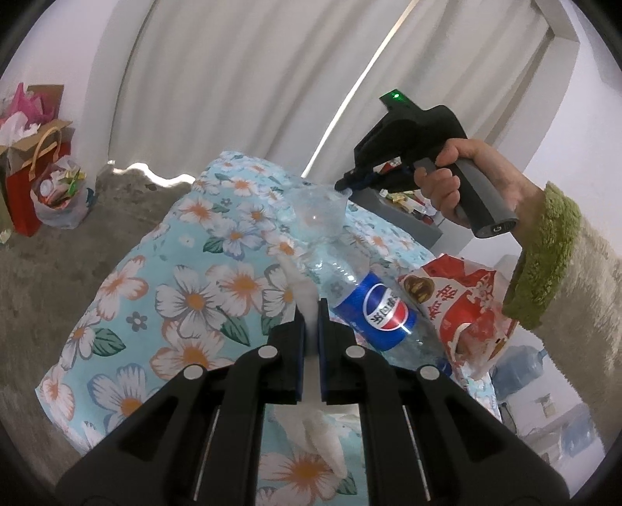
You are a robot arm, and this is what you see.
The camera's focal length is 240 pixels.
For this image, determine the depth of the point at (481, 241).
Approx. 1.280 m.
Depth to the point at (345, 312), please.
Approx. 0.256 m.
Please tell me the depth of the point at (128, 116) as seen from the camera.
Approx. 0.783 m.
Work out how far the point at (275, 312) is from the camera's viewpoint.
Approx. 0.234 m.
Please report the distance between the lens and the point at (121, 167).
Approx. 0.946 m.
